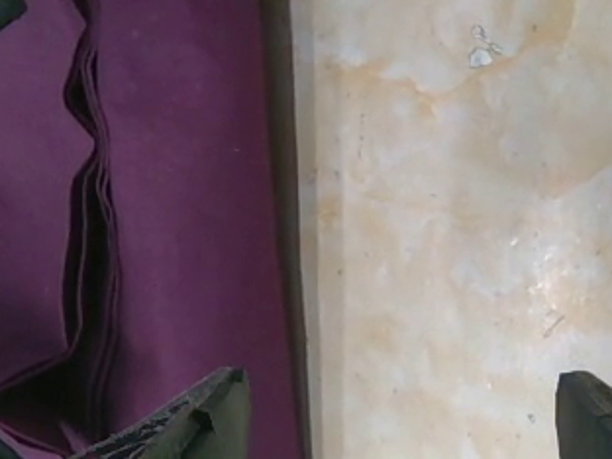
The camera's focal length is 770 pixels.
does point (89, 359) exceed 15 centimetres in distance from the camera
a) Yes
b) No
a
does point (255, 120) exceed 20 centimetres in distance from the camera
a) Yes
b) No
a
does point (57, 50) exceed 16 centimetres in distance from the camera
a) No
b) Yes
b
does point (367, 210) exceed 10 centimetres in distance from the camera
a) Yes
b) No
a
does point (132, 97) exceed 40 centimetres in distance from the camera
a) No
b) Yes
a
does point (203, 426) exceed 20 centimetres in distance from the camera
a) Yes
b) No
b
